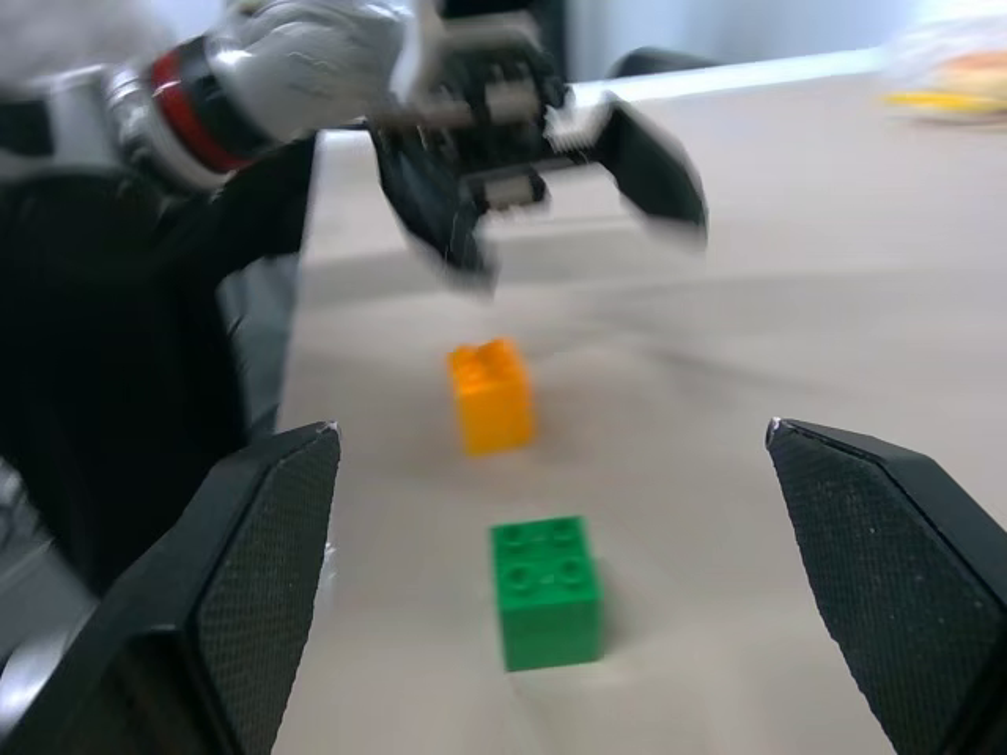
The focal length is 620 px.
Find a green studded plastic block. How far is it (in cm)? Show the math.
Position in the image: (543, 567)
Edges: (541, 521), (556, 664)
Size in pixels = √((556 - 541)² + (664 - 521)²) = 144 px
Actual size ≈ 4.3 cm
Distance from the camera = focal length · actual size / size in pixels = 620 · 4.3 / 144 = 18.5 cm
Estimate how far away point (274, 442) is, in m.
0.084
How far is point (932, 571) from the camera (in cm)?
6.5
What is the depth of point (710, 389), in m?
0.292
